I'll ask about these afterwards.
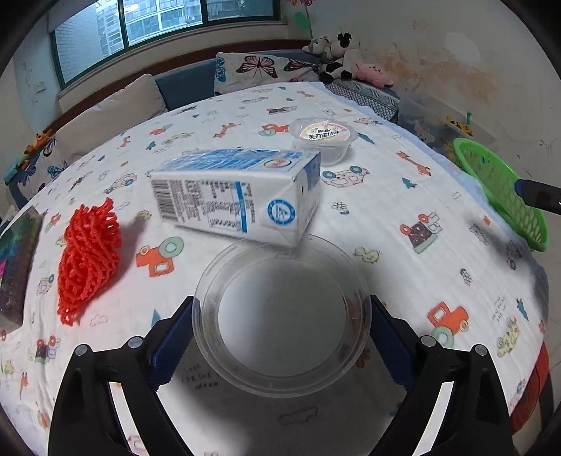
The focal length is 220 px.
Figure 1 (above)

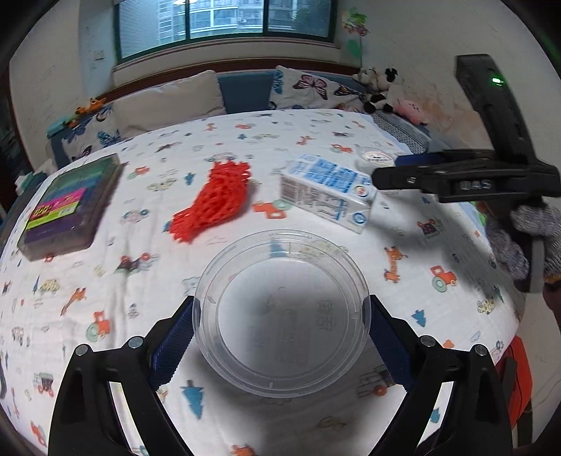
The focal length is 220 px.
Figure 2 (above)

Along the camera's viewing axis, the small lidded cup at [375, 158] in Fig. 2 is 31 cm out.
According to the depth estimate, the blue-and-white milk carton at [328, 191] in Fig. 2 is 22 cm from the camera.
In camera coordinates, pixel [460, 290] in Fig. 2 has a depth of 18 cm.
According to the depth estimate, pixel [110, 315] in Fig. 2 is 15 cm from the camera.
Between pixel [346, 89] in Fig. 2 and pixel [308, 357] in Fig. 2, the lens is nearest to pixel [308, 357] in Fig. 2.
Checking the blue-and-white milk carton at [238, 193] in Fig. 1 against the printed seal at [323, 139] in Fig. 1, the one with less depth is the blue-and-white milk carton.
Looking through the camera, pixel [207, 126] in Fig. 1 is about 29 cm away.
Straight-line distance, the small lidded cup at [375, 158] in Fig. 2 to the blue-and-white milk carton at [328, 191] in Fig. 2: 16 cm.
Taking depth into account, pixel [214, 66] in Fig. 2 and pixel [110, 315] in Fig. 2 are 153 cm apart.
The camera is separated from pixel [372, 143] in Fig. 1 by 24 cm.
